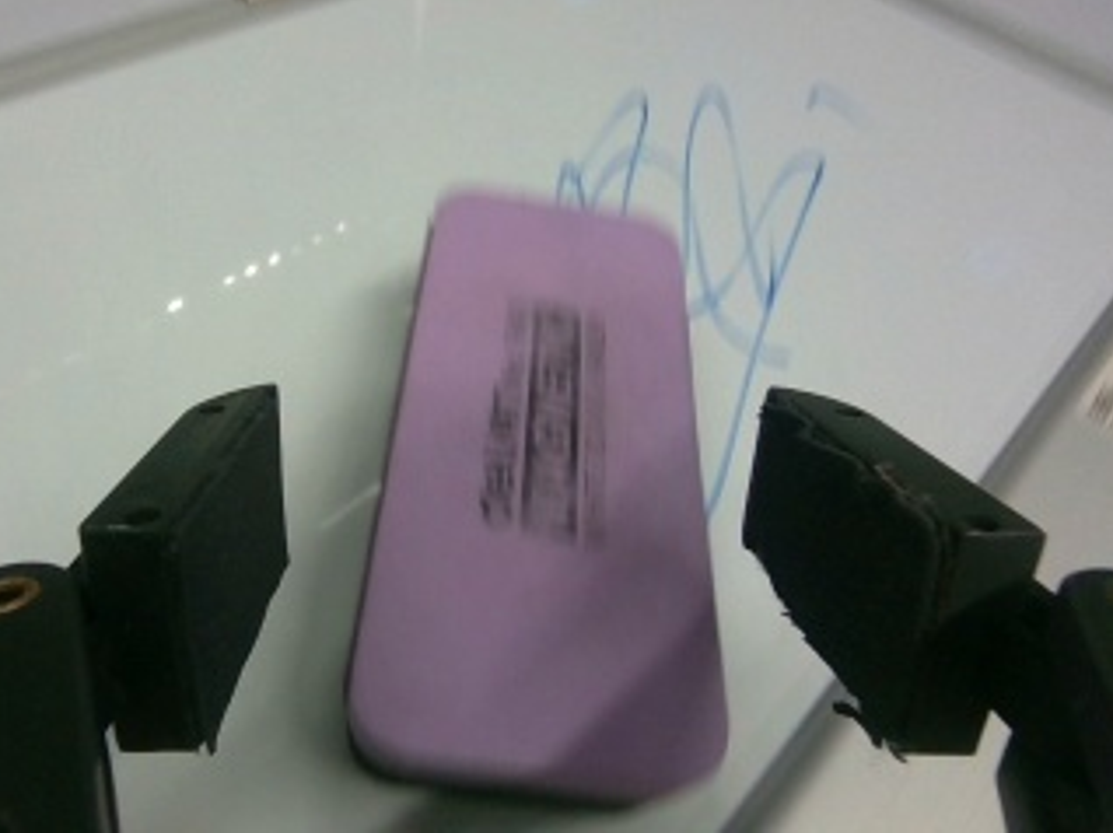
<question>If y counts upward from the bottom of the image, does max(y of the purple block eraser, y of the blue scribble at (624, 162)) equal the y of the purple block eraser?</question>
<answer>no</answer>
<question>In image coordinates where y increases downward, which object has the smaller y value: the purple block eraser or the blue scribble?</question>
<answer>the blue scribble</answer>
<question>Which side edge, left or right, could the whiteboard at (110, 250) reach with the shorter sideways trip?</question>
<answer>left</answer>
